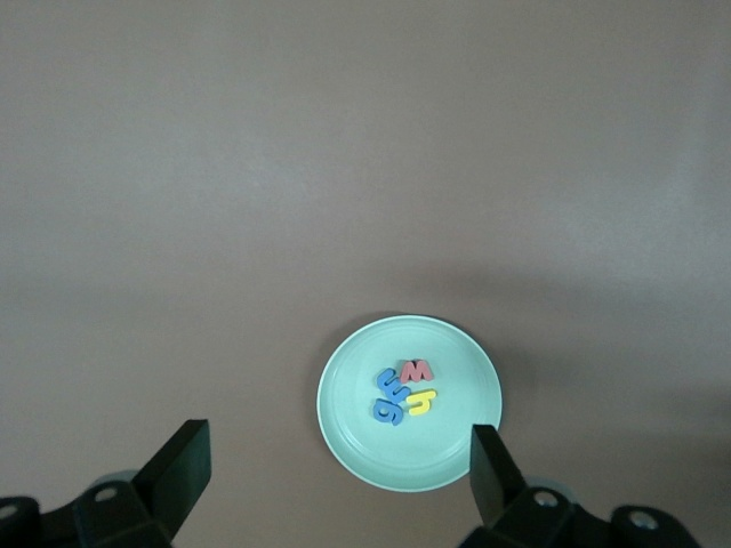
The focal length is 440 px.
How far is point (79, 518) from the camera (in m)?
0.096
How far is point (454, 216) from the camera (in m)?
0.481
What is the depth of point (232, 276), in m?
0.493
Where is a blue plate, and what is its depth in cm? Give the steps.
Position in the image: (415, 456)
Endpoints: (357, 475), (456, 328)
Span in the image = sqrt((456 - 357)^2 + (475 - 328)^2) = 177 px
Actual span: about 19.8 cm
Depth = focal length * actual span / span in the image = 440 * 19.8 / 177 = 49.2 cm
